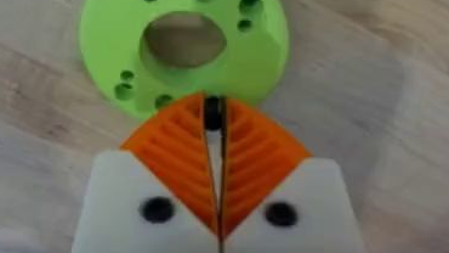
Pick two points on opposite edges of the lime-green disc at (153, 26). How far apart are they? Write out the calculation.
True size ≈ 8.5 cm
Endpoints: (80, 36), (282, 10)
Size in pixels = √((282 − 80)² + (36 − 10)²) = 204 px
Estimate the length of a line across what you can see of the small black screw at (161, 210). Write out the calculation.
True size ≈ 1.1 cm
Endpoints: (140, 210), (174, 210)
Size in pixels = 174 − 140 = 34 px
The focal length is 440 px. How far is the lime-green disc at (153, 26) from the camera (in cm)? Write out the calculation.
Depth = focal length × true size ÷ size in pixels = 440 × 8.5 ÷ 204 = 18.3 cm
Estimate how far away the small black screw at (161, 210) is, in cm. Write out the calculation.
Depth = focal length × true size ÷ size in pixels = 440 × 1.1 ÷ 34 = 14.2 cm
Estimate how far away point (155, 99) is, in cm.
20.4
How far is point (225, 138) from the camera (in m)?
0.180
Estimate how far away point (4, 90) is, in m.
0.225
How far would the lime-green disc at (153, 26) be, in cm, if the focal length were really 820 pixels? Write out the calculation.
Depth = focal length × true size ÷ size in pixels = 820 × 8.5 ÷ 204 = 34.2 cm
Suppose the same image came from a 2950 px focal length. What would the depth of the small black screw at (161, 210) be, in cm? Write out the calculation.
Depth = focal length × true size ÷ size in pixels = 2950 × 1.1 ÷ 34 = 95.4 cm
